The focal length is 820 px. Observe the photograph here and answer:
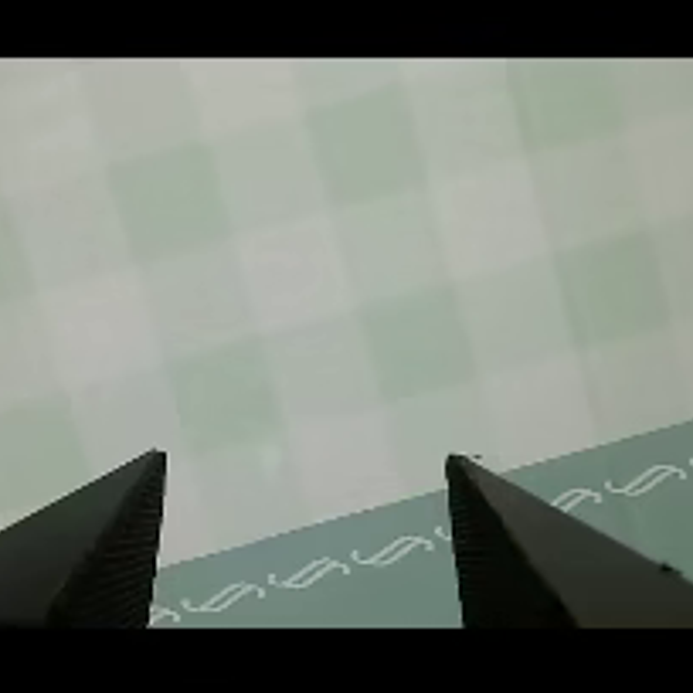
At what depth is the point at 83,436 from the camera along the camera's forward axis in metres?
0.316

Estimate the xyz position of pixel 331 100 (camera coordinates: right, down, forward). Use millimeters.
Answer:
(-6, -95, 315)

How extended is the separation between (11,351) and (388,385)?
14.7 centimetres

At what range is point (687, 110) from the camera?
322 mm

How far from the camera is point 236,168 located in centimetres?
31.4

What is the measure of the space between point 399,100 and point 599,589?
265mm

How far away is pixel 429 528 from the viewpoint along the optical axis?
1.056ft

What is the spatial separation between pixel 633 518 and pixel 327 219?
169 mm

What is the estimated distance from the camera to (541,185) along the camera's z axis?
0.321 metres

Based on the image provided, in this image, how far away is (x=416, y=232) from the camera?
319 millimetres

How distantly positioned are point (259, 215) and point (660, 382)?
0.171 m

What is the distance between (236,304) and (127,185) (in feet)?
0.203

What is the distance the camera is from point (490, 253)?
321mm

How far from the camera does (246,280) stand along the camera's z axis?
31.6 centimetres

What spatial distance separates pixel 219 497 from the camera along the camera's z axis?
1.048 ft

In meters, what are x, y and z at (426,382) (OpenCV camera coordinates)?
(0.031, 0.014, 0.322)

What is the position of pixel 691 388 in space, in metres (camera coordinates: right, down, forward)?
(0.136, 0.017, 0.327)

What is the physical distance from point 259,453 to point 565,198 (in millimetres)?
155
